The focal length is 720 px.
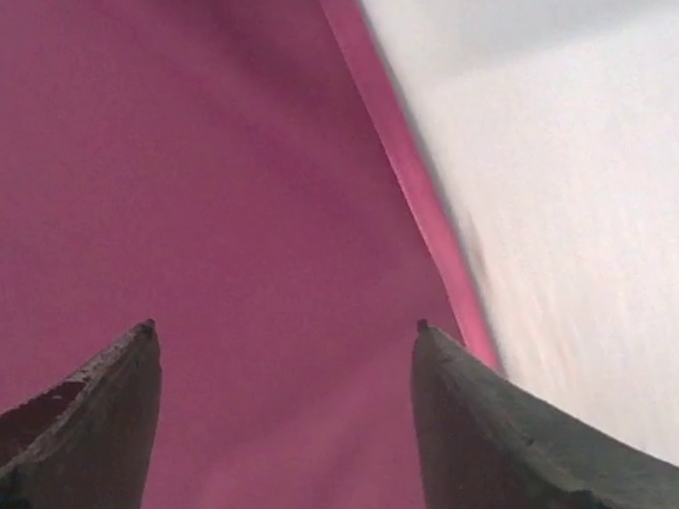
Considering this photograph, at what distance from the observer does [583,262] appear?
0.20 m

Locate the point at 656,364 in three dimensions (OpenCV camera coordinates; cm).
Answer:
(8.9, 3.1, 20.8)

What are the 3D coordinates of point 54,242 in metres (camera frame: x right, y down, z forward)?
(-0.094, -0.004, 0.232)

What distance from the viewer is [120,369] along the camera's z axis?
117 millimetres

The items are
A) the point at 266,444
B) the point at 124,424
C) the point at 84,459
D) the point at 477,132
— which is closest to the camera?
the point at 84,459

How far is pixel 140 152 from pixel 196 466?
0.12 metres

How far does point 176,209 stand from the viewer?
0.710 ft

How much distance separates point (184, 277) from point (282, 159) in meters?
0.05

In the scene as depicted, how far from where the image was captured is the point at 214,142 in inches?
8.02

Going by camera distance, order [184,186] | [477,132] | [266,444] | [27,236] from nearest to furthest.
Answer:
[477,132] < [184,186] < [27,236] < [266,444]

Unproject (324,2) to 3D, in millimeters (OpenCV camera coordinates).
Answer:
(-4, -63, 181)

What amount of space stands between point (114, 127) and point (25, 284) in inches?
2.85

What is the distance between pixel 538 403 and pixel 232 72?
12.7 cm

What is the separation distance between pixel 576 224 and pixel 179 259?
117 millimetres

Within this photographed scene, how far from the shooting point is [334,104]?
19.2 centimetres

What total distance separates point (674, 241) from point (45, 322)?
0.658ft

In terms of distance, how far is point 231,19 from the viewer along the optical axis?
0.613 feet

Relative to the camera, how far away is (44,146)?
21.6 centimetres

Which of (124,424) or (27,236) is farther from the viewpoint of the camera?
(27,236)

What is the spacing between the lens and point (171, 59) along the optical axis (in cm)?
19.5

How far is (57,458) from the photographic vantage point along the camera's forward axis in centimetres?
8.3

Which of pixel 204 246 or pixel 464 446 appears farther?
pixel 204 246

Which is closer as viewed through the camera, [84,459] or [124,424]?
[84,459]
